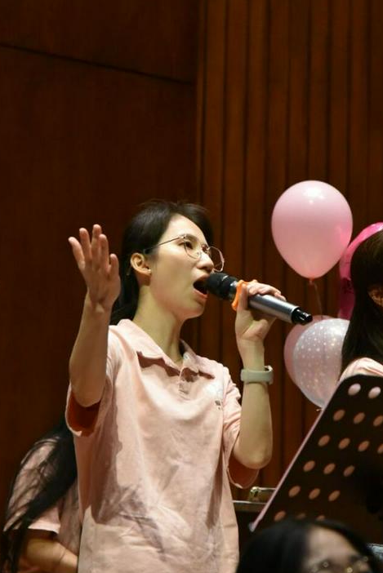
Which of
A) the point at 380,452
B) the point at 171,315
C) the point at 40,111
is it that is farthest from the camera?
the point at 40,111

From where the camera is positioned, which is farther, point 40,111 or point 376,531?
point 40,111

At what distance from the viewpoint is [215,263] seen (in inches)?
275

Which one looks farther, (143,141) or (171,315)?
(143,141)

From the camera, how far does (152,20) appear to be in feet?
33.4

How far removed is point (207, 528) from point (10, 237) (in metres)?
4.11

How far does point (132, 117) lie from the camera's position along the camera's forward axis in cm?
1009

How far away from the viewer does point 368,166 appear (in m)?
10.9

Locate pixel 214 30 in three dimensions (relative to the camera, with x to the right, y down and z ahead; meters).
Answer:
(0.08, -0.91, 10.37)

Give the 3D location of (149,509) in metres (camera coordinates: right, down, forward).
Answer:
(-0.08, 0.41, 5.39)

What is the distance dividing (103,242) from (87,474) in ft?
1.69

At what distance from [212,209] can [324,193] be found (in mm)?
1899

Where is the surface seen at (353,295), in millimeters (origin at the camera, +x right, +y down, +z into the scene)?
(450, 24, 8113)

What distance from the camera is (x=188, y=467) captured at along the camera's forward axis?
5.52 m

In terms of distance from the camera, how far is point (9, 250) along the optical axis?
31.1 feet

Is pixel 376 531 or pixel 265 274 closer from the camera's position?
pixel 376 531

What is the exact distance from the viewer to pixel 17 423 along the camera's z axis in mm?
9403

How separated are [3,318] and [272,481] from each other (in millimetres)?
1277

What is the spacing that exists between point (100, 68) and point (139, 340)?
4271 millimetres

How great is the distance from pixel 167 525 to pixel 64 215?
14.5ft

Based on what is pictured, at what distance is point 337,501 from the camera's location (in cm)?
495

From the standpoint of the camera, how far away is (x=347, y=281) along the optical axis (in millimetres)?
8181

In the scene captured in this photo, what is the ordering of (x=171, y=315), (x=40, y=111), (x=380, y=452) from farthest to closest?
1. (x=40, y=111)
2. (x=171, y=315)
3. (x=380, y=452)
